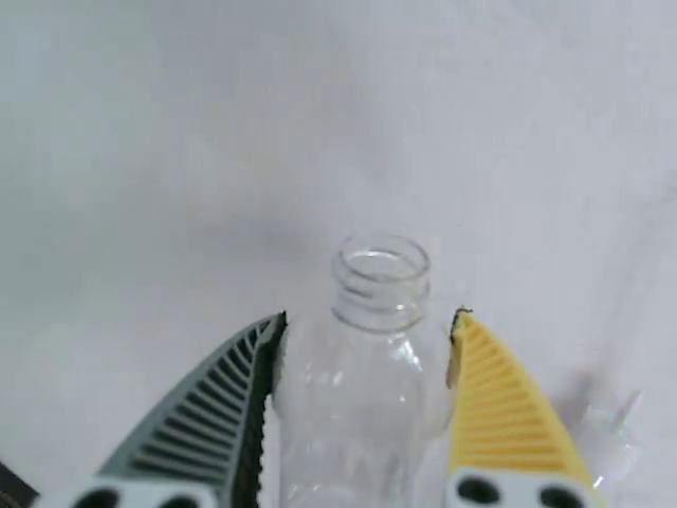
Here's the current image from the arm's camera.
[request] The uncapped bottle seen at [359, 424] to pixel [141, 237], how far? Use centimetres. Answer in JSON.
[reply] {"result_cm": 12.1}
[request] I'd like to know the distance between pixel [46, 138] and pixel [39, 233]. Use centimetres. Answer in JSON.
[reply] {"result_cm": 3.9}
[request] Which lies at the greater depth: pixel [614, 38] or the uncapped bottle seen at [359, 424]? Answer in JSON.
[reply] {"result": "pixel [614, 38]"}
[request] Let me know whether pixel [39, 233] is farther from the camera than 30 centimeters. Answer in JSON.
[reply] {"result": false}
